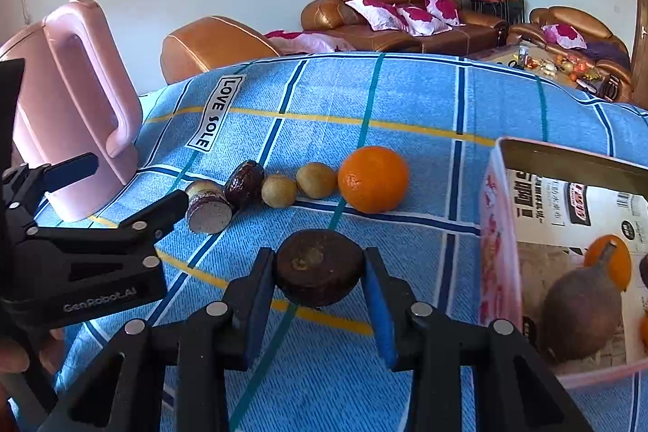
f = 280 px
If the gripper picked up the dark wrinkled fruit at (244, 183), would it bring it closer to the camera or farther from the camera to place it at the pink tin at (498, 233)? closer
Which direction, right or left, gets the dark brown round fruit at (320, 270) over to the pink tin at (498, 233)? right
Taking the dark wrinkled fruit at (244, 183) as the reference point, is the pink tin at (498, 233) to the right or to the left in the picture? right
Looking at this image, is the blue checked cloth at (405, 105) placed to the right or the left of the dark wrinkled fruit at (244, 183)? right
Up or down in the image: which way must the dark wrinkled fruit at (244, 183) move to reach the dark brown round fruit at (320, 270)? down
